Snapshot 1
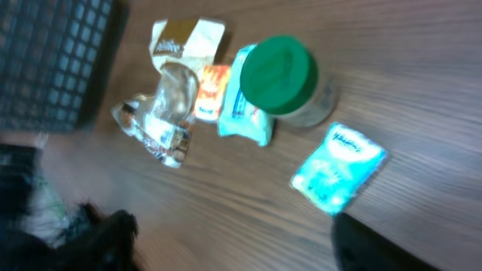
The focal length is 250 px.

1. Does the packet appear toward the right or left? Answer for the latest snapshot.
right
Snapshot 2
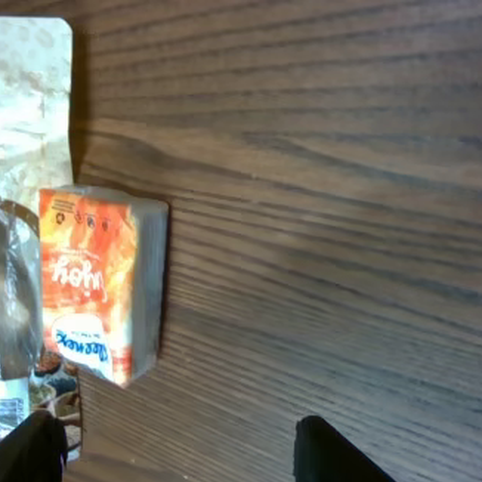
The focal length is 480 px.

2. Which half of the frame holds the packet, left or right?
left
